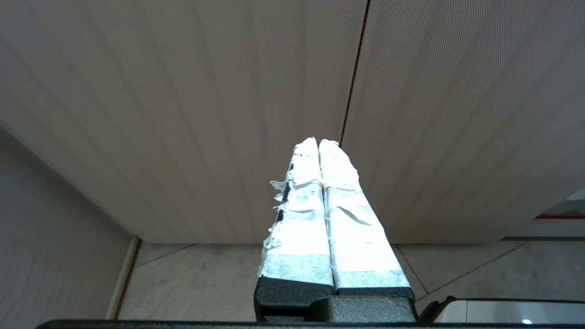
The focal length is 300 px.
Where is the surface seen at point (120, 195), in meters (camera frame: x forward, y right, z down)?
(0.511, -0.298, 0.046)

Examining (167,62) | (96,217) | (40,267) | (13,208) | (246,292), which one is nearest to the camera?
(167,62)

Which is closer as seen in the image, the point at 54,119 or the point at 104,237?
the point at 54,119

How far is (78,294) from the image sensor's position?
0.557m

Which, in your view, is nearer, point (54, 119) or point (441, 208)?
point (54, 119)

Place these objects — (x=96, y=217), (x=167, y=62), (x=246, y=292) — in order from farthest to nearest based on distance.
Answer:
1. (x=246, y=292)
2. (x=96, y=217)
3. (x=167, y=62)

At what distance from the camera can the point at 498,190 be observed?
49.2 cm

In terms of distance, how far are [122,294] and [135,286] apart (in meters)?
0.029

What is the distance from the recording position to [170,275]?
715 millimetres

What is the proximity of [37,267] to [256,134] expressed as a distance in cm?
42.5

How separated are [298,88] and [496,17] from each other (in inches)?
7.12

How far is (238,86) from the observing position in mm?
307

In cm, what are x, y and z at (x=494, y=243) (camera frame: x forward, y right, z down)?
(75.8, 51.5, 19.2)

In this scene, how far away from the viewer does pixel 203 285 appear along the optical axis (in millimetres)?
703

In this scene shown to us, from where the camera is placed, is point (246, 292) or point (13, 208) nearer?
point (13, 208)

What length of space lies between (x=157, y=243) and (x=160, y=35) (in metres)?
0.634

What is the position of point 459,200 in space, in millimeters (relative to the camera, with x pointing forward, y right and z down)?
(523, 292, 56)

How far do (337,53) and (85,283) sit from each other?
63.1 cm

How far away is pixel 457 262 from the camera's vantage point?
2.401 ft

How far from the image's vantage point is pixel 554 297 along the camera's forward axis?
0.684 m

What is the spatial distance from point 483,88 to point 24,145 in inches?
22.78

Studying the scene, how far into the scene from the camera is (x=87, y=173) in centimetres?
45.7

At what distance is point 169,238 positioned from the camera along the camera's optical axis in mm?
680
